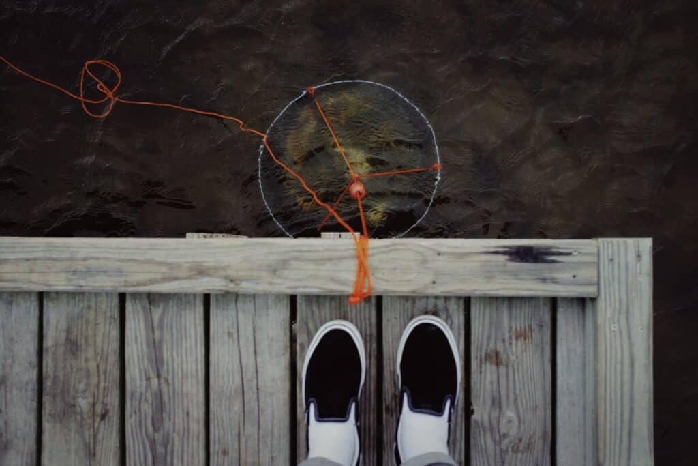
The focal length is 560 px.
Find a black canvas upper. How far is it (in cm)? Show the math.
Location: (429, 369)
Endpoints: (425, 322), (432, 413)
Size in pixels = sqrt((432 - 425)^2 + (413 - 322)^2) = 91 px
Physical size ≈ 15.7 cm
Distance = focal length * physical size / size in pixels = 560 * 15.7 / 91 = 96.6 cm
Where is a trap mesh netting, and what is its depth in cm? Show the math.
Location: (367, 151)
Endpoints: (259, 167), (437, 153)
Size in pixels = sqrt((437 - 259)^2 + (167 - 153)^2) = 179 px
Physical size ≈ 39.9 cm
Distance = focal length * physical size / size in pixels = 560 * 39.9 / 179 = 124.8 cm
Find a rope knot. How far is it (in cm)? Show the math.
Location: (99, 87)
Endpoints: (98, 117), (100, 60)
Size in pixels = sqrt((100 - 98)^2 + (117 - 60)^2) = 57 px
Physical size ≈ 13.0 cm
Distance = focal length * physical size / size in pixels = 560 * 13.0 / 57 = 127.7 cm
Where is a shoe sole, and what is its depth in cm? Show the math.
Location: (448, 338)
Endpoints: (410, 321), (460, 389)
Size in pixels = sqrt((460 - 410)^2 + (389 - 321)^2) = 84 px
Physical size ≈ 14.4 cm
Distance = focal length * physical size / size in pixels = 560 * 14.4 / 84 = 96.0 cm
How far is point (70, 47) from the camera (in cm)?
127.9
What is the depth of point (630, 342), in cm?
90.3
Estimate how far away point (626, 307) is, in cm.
90.1
